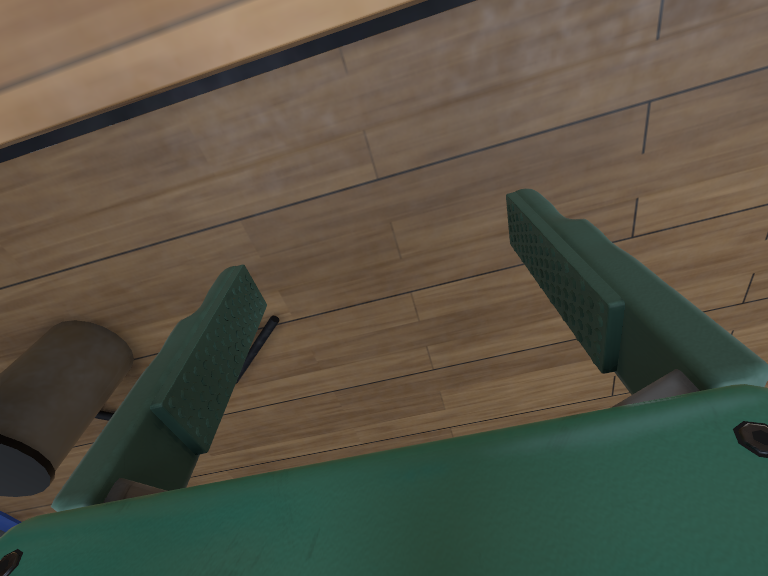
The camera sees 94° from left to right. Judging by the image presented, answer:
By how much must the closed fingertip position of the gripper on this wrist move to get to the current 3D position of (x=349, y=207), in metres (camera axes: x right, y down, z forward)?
(-0.103, -0.233, 0.960)

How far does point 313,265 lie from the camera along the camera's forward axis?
3.994 feet

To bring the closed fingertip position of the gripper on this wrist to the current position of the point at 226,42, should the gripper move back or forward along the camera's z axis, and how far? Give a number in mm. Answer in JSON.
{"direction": "forward", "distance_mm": 95}

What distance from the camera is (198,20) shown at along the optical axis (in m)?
0.23

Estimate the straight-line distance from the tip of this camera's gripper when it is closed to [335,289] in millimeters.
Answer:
1142

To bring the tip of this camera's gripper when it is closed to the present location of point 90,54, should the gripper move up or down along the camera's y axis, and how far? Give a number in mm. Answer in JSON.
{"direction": "up", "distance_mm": 143}

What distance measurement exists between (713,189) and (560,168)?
0.50 m

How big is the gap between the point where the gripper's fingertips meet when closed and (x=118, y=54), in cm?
24.7

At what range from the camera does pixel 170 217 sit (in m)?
1.11

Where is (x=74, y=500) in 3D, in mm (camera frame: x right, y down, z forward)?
(-60, 42, 71)

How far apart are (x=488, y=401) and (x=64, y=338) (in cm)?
166.6

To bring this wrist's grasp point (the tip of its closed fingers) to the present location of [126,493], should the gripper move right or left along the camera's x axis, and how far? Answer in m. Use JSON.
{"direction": "left", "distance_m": 0.049}

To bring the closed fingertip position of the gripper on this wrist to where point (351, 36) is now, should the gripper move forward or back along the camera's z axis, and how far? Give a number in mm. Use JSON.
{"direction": "forward", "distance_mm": 145}

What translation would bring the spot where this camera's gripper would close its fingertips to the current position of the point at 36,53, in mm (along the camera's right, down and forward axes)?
(-229, -143, 96)

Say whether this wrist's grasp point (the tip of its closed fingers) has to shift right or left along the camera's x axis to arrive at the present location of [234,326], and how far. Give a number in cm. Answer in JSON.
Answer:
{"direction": "left", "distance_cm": 5.0}

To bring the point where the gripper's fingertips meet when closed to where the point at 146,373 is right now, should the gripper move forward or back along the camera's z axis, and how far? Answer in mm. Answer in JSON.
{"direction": "back", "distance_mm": 46}

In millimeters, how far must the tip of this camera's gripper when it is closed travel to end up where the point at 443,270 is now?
1120

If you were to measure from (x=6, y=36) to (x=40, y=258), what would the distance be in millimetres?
1277

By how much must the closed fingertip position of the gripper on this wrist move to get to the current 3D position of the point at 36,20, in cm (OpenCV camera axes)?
(-22.0, -15.8, 8.6)

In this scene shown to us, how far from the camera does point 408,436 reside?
1785 millimetres
